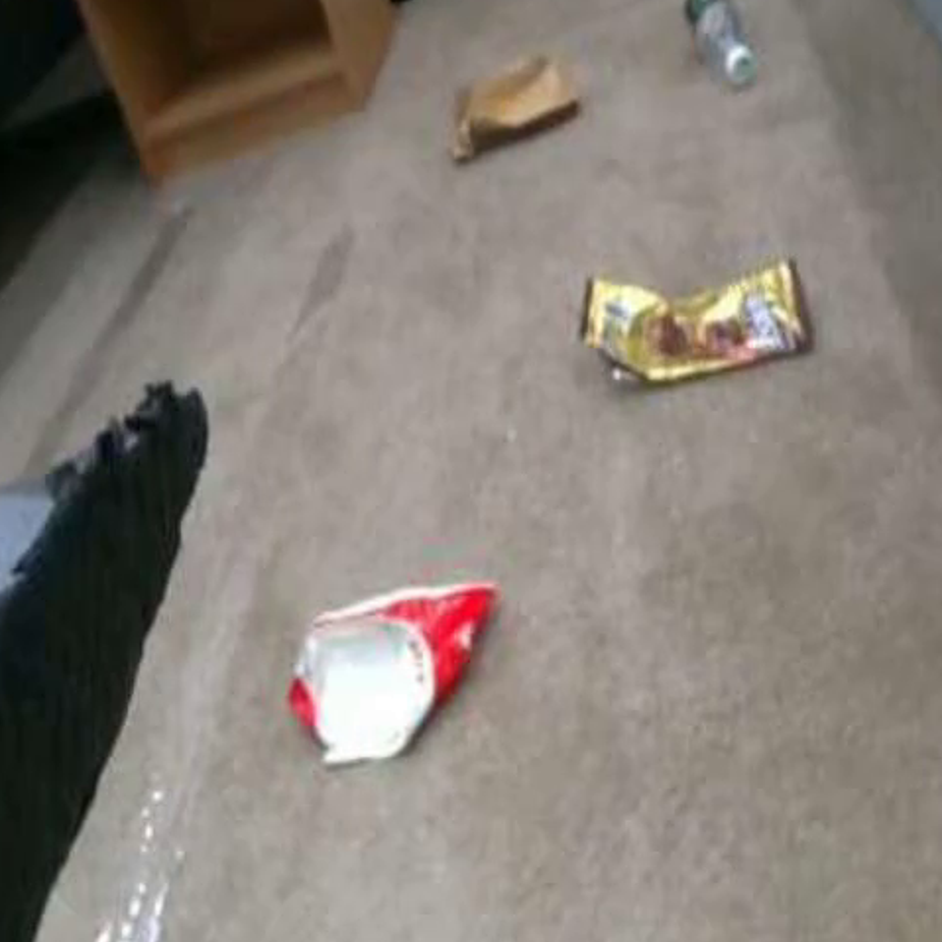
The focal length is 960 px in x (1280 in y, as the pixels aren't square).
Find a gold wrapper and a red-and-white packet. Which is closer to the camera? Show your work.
Gold wrapper: pixel (750, 321), depth ≈ 84.7 cm
Red-and-white packet: pixel (382, 659), depth ≈ 69.8 cm
Depths: 69.8 < 84.7
Closer to the camera: red-and-white packet
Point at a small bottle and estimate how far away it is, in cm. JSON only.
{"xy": [724, 50], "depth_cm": 118.6}
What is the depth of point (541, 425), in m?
0.876
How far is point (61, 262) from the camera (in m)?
1.536
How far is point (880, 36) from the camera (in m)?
1.154
